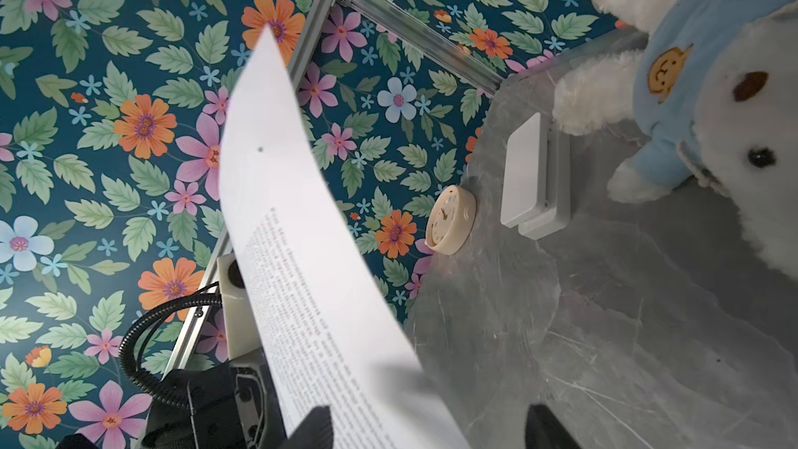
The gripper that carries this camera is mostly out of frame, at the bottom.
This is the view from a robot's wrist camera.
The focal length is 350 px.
* **fingertip-to-paper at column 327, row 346 distance (inches):** 1.7
* **the teddy bear offset from fingertips (inches):** right 6.9, up 2.6 and forward 5.1
